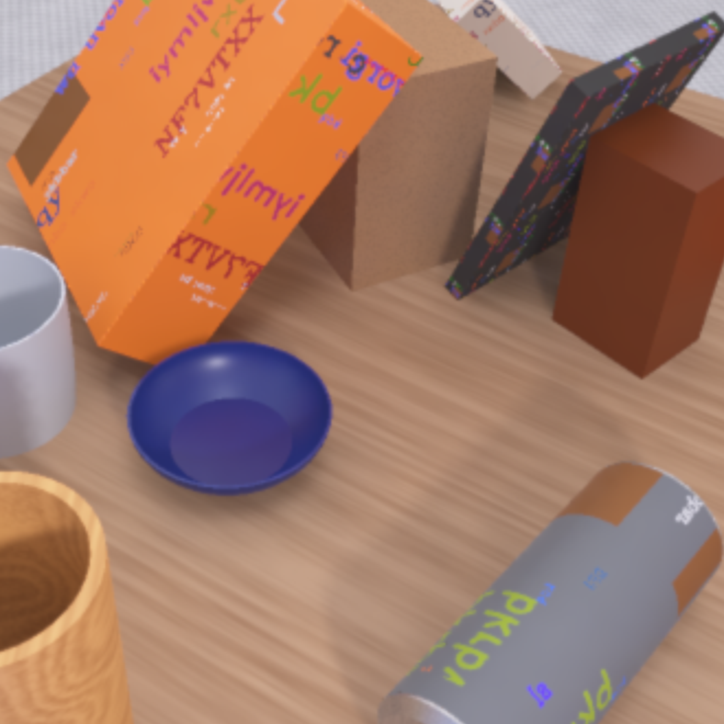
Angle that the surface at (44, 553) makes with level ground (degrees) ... 90
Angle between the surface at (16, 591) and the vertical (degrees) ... 1
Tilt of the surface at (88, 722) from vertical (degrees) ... 1
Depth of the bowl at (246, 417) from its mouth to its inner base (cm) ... 1.8
